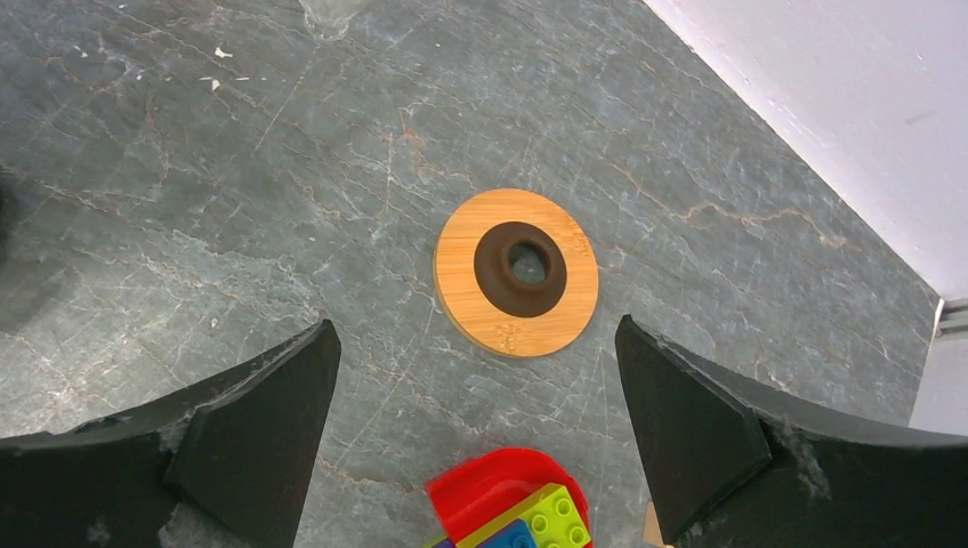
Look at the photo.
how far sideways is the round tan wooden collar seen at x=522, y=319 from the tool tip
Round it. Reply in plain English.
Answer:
3 cm right to line up with the round tan wooden collar.
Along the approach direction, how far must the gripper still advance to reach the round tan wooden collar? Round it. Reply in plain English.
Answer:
Looks like 10 cm.
